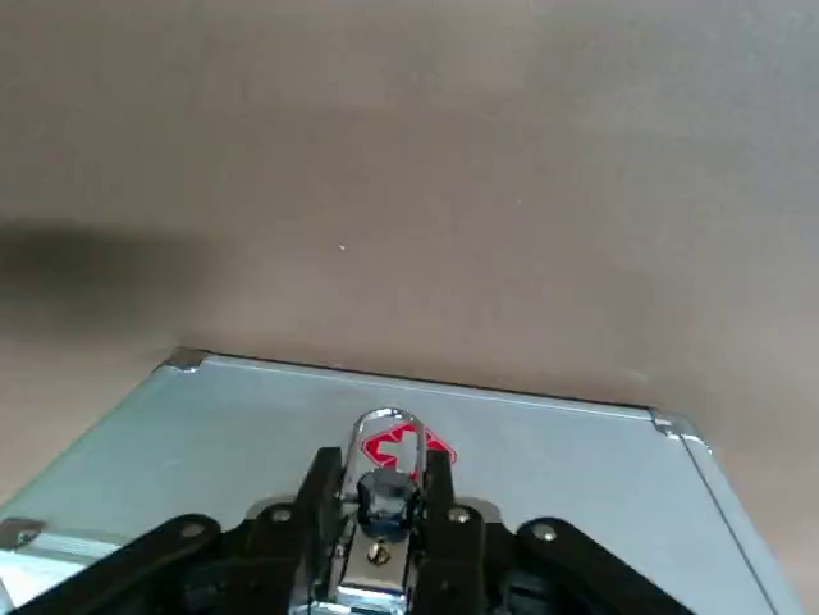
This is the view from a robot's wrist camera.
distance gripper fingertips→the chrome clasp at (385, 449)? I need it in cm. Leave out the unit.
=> 2.7
